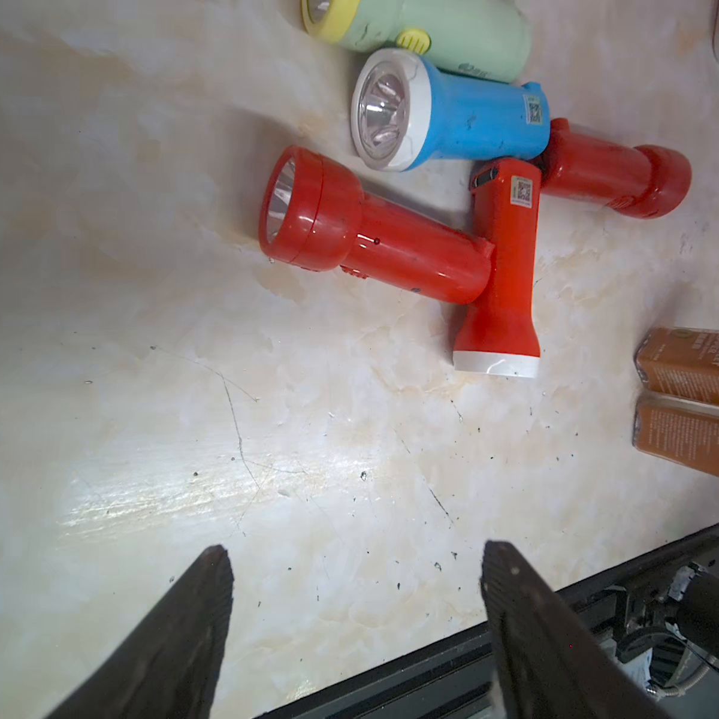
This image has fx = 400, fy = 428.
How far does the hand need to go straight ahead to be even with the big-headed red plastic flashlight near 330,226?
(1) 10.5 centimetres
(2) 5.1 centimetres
(1) 10.5 centimetres
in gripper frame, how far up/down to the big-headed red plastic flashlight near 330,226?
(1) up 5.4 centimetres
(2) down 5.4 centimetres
(1) up 5.4 centimetres
